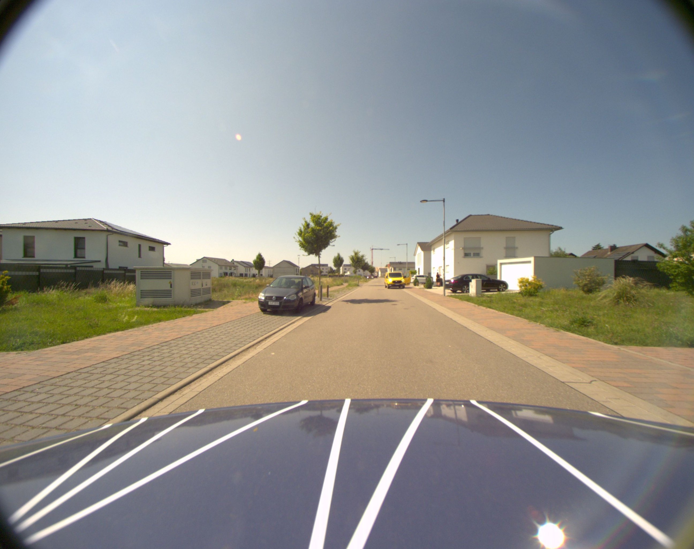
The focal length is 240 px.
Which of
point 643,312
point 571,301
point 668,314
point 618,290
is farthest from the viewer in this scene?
point 571,301

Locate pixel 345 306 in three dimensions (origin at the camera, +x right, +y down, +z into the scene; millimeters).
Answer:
(-163, 1533, 12656)

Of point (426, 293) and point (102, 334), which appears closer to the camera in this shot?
point (102, 334)

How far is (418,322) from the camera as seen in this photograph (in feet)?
26.7

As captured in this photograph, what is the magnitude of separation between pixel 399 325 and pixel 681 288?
1883cm

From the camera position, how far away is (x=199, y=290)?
461 inches

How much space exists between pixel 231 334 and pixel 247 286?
105ft

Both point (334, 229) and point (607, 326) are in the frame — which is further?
point (334, 229)

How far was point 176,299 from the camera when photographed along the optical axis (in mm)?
10443

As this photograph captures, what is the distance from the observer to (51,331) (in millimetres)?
6383

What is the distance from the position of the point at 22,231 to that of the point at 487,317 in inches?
1631

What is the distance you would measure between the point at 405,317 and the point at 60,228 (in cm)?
3543

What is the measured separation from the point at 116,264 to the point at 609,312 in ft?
130

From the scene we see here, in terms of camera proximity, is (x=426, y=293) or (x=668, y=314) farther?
(x=426, y=293)

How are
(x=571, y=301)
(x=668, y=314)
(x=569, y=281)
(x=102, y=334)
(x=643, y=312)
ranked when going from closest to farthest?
1. (x=102, y=334)
2. (x=668, y=314)
3. (x=643, y=312)
4. (x=571, y=301)
5. (x=569, y=281)

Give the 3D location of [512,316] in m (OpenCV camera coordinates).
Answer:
(5.76, 1.37, 8.57)

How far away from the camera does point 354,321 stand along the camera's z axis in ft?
28.8

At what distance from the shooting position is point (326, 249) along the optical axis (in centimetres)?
1557

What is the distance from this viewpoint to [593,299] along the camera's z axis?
12429 mm

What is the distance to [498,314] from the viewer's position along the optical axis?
9.03 m

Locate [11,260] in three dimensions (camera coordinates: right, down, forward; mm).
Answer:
(-33688, -1714, 24388)

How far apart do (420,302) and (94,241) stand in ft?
109

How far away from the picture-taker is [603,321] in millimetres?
7368
